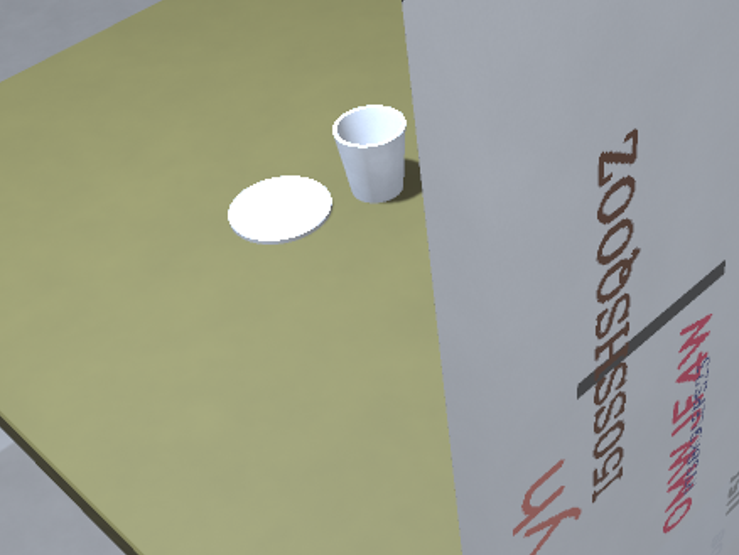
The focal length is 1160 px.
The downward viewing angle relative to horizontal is 41 degrees.
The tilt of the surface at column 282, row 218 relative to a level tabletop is 0 degrees.
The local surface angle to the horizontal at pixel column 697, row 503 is 90 degrees.
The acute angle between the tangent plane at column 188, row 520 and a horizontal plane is 0 degrees.
